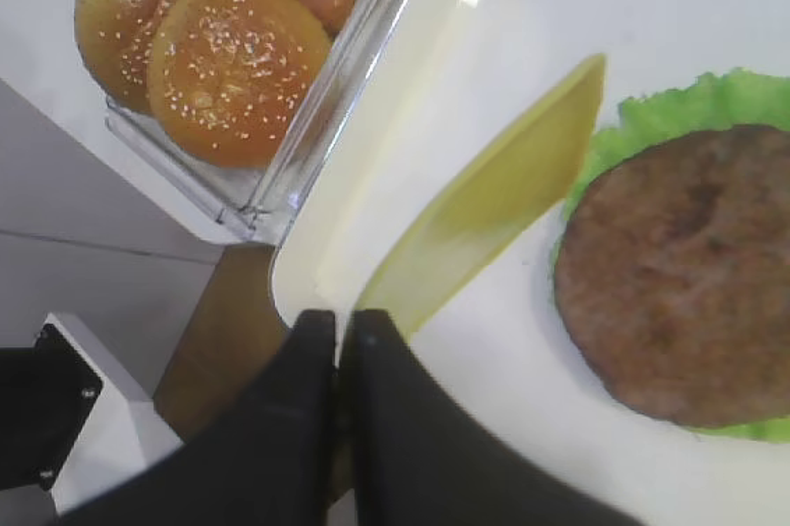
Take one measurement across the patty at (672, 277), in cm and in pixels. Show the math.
Actual span ~ 8.5 cm
Edges: (672, 141), (672, 420)
Apparent span = 420 - 141 = 279 px
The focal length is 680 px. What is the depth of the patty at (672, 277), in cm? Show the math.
Depth = focal length * actual span / apparent span = 680 * 8.5 / 279 = 20.7 cm
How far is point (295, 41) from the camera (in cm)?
32.4
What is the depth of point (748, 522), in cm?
22.3
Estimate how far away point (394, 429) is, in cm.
7.8
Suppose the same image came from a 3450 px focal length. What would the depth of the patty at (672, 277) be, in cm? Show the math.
Depth = focal length * actual span / apparent span = 3450 * 8.5 / 279 = 105.1 cm
